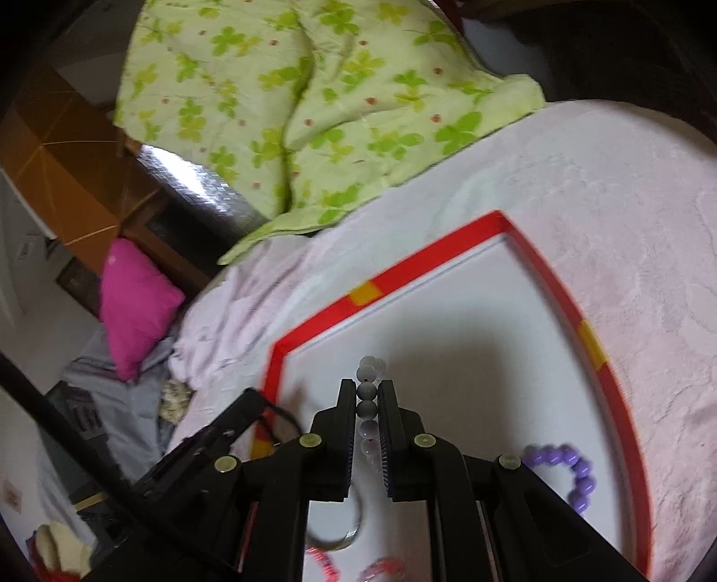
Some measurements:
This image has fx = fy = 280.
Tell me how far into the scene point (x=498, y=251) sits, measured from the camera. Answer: approx. 19.2 centimetres
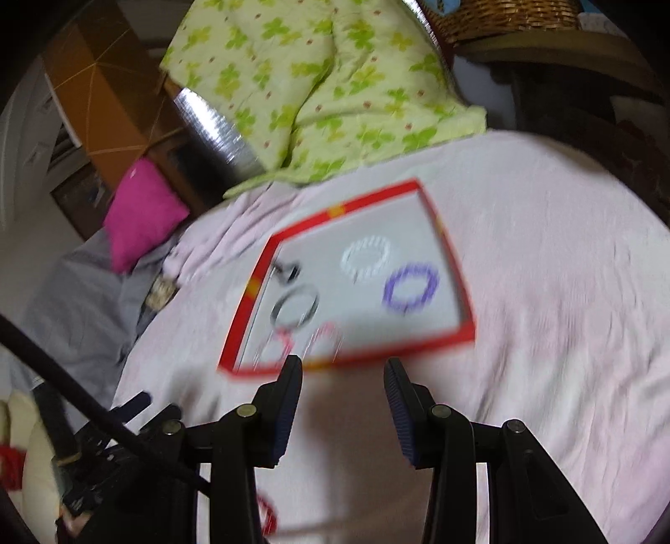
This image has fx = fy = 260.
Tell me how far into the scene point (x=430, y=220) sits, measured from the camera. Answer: approx. 30.4 centimetres
